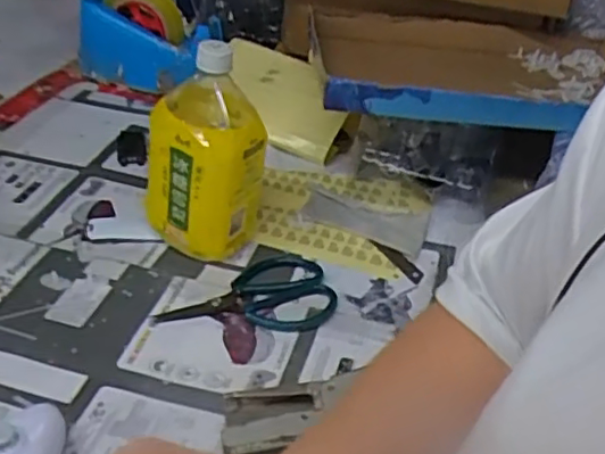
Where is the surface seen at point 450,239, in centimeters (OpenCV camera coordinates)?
(15.5, 1.3, 73.0)

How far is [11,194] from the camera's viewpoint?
759 mm

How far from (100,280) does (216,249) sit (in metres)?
0.11

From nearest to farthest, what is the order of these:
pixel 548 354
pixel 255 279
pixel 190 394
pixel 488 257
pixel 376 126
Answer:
pixel 548 354 < pixel 488 257 < pixel 190 394 < pixel 255 279 < pixel 376 126

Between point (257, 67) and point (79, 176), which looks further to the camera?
point (257, 67)

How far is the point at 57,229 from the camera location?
2.321ft

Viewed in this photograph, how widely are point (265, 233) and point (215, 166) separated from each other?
0.13 metres

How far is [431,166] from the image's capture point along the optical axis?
751 millimetres

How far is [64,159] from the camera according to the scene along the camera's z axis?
0.81 metres

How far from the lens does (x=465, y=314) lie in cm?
33.5

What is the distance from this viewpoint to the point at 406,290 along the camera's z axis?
65.7 centimetres

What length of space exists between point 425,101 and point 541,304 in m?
0.43

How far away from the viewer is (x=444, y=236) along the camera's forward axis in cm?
73.5

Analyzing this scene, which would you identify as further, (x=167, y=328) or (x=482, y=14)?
(x=482, y=14)

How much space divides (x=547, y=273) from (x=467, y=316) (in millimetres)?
56

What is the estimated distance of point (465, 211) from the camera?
2.490 feet

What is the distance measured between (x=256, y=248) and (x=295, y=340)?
0.13 meters

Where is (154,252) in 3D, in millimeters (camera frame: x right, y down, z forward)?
(-143, 24, 680)

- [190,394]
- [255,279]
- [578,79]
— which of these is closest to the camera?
[190,394]

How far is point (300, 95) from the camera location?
0.88m

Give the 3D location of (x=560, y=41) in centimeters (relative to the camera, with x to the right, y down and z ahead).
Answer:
(32.8, -23.6, 88.0)

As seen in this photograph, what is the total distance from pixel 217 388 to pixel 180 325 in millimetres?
79

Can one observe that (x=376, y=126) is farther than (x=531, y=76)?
No
